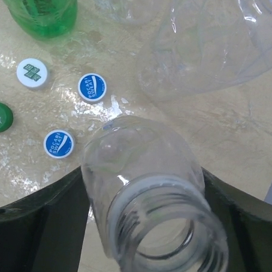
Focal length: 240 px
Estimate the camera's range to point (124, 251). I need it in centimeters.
approximately 8 centimeters
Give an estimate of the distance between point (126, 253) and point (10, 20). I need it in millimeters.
approximately 252 millimeters
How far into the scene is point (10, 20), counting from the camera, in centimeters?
approximately 24 centimeters
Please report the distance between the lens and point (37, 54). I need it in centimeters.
approximately 24 centimeters
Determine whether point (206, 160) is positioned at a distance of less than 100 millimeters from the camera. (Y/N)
N
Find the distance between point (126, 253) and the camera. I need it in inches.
approximately 3 inches
